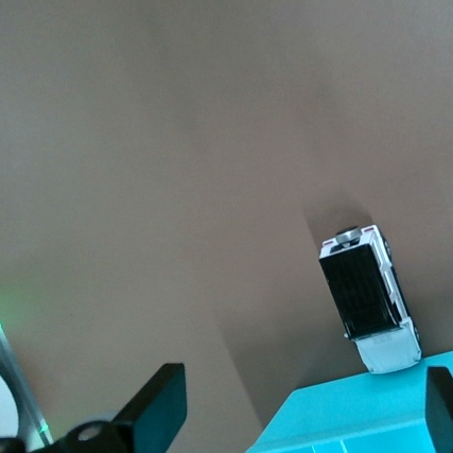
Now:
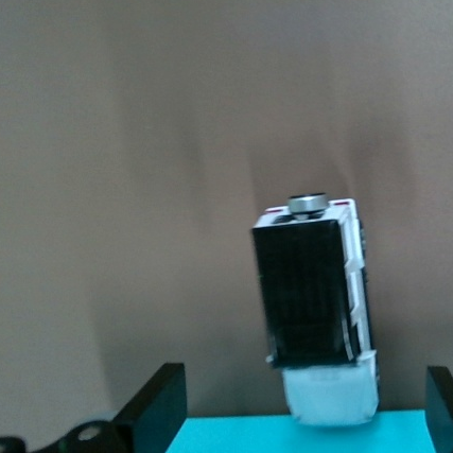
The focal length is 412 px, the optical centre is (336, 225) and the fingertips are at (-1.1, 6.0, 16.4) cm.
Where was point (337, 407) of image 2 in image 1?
[395, 358]
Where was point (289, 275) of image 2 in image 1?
[346, 281]
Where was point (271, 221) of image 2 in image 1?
[328, 251]
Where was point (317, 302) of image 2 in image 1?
[367, 294]
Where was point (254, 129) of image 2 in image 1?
[302, 193]
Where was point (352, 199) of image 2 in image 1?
[375, 225]
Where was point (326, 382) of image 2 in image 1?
[384, 343]
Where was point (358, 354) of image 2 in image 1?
[399, 321]
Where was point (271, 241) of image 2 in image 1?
[331, 264]
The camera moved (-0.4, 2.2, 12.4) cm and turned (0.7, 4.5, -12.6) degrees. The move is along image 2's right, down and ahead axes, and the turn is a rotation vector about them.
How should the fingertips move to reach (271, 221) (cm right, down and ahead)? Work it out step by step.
In image 1: (328, 251)
Lens distortion: small
With the camera's turn undone = (328, 251) rotated by (-0.7, -4.5, 12.6) degrees = (290, 250)
Disparity in y = 250 - 221 = 29 px
Pixels from centre = 250 - 225 = 25 px
Depth = (focal length * move down - pixels from centre * move ahead) / disparity = (412 * 2.2 - 25 * 12.4) / 29 = (906.4 - 310) / 29 = 596.4 / 29 = 20.6 cm
Right of the camera = (x - centre x) * depth / focal length = (271 - 336) * 20.6 / 412 = -3.2 cm
Down from the camera = (y - centre y) * depth / focal length = (221 - 225) * 20.6 / 412 = -0.2 cm
Offset = (right, down, depth) - fingertips = (-3.2, -0.2, 20.6) - (-1.1, 6.0, 16.4) = (-2.1, -6.2, 4.2) cm
Would the fingertips close on that exact spot? no
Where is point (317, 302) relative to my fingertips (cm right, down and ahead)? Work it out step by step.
In image 1: (367, 294)
Lens distortion: small
With the camera's turn undone = (367, 294) rotated by (-0.7, -4.5, 12.6) degrees = (319, 301)
Disparity in x = 319 - 317 = 2 px, too small to triangulate
Depth ~ 19.9 cm
Right of the camera = (x - centre x) * depth / focal length = (317 - 336) * 19.9 / 412 = -0.9 cm
Down from the camera = (y - centre y) * depth / focal length = (302 - 225) * 19.9 / 412 = 3.7 cm
Offset = (right, down, depth) - fingertips = (-0.9, 3.7, 19.9) - (-1.1, 6.0, 16.4) = (0.2, -2.3, 3.5) cm
Would the fingertips close on that exact spot? no
